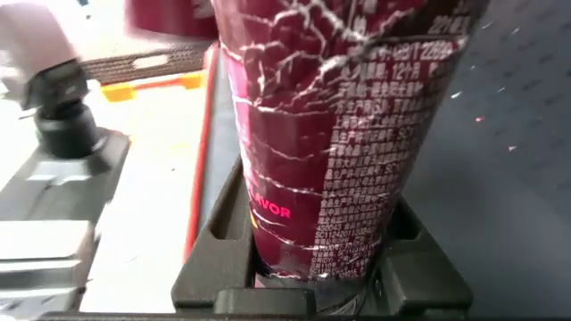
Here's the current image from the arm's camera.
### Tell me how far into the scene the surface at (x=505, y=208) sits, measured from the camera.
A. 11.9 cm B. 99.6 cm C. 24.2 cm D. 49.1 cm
C

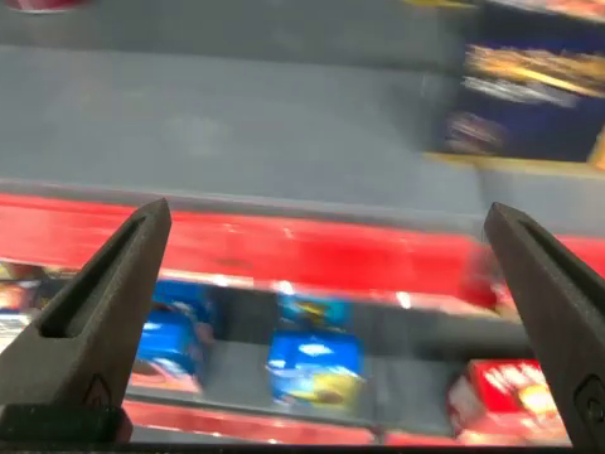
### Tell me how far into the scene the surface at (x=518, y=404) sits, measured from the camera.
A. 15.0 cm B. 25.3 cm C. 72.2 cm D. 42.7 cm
D

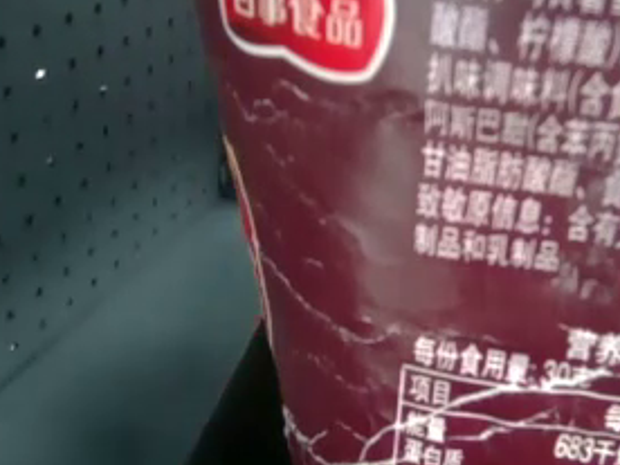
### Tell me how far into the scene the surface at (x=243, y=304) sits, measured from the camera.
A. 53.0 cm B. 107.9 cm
A

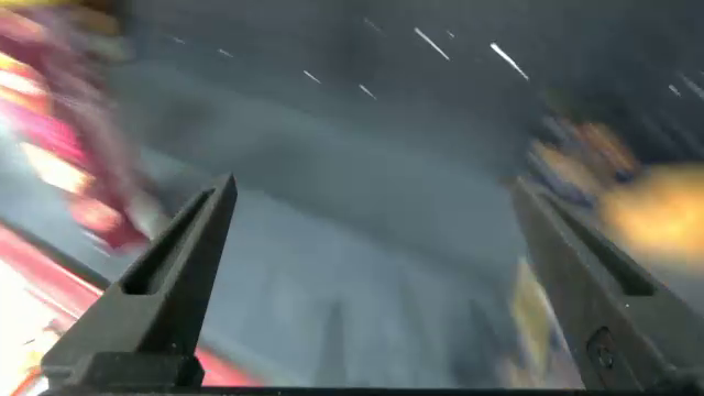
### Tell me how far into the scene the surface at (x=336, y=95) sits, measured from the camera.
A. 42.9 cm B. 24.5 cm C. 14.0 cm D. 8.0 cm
A

